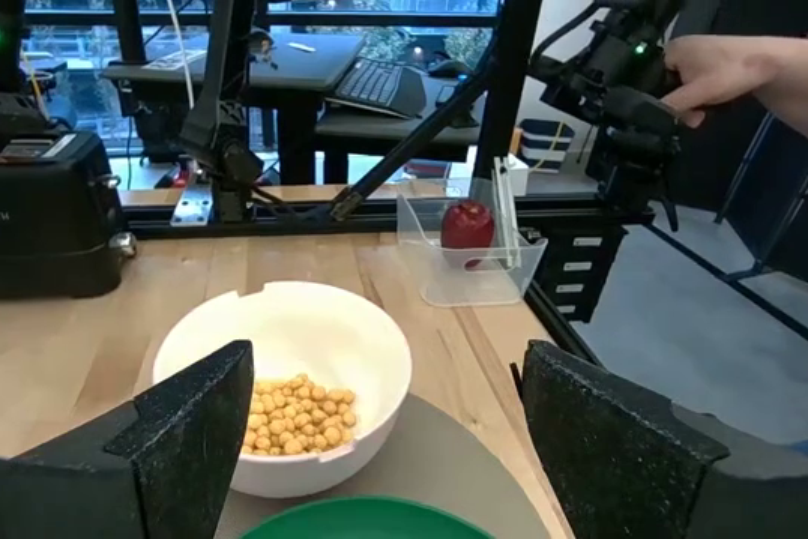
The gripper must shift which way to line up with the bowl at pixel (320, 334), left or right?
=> Left.
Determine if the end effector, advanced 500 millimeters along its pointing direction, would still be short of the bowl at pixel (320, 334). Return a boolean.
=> False
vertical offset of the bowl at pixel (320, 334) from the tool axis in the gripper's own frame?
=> 140 millimeters down.
